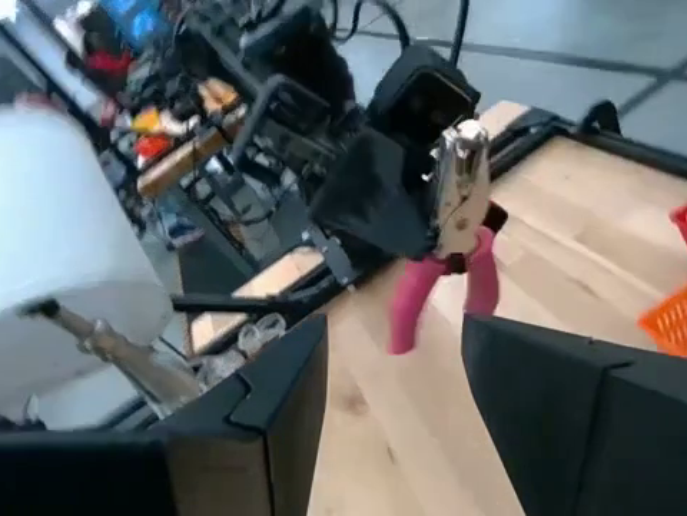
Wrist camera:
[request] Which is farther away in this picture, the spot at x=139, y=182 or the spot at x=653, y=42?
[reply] Probably the spot at x=653, y=42.
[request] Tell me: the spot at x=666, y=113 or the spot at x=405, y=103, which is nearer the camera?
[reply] The spot at x=405, y=103 is the nearer one.
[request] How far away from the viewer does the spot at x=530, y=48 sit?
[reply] Roughly 2.9 metres.
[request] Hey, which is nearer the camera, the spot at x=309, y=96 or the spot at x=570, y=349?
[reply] The spot at x=570, y=349.
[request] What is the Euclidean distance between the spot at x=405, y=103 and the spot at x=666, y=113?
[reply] 2.1 metres or so.
